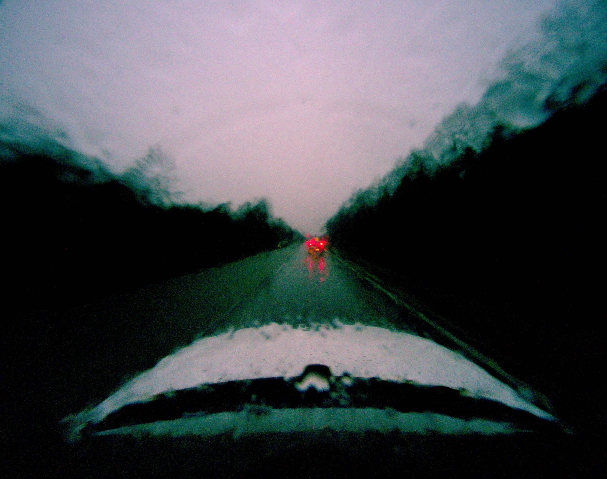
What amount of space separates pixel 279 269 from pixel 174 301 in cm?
621

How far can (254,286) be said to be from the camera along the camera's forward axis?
748 cm

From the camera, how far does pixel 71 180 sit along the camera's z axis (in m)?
9.87

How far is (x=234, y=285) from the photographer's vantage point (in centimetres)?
767

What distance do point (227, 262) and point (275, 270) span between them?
5755mm

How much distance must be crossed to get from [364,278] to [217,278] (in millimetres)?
5996

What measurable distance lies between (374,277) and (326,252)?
14264mm

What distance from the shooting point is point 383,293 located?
654cm

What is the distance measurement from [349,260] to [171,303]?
12.7 m

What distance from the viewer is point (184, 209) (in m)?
21.0

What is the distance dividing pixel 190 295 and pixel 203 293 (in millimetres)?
339

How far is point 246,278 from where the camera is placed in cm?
914

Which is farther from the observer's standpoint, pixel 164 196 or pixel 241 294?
pixel 164 196

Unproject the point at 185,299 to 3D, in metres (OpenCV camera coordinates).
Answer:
(-3.23, 1.61, 6.02)

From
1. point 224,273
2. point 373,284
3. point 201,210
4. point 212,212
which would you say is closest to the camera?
point 373,284

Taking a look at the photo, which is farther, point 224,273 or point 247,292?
point 224,273

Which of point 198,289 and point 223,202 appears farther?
point 223,202

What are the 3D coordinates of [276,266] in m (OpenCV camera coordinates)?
(-1.76, 1.58, 12.72)

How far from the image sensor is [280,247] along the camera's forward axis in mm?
46893

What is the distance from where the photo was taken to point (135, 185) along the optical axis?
44.1 feet

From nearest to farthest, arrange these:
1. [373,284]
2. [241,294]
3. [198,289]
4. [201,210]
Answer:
[241,294], [198,289], [373,284], [201,210]

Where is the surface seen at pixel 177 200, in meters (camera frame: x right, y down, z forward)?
(-11.57, -3.31, 20.20)

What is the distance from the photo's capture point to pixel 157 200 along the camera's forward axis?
1585cm
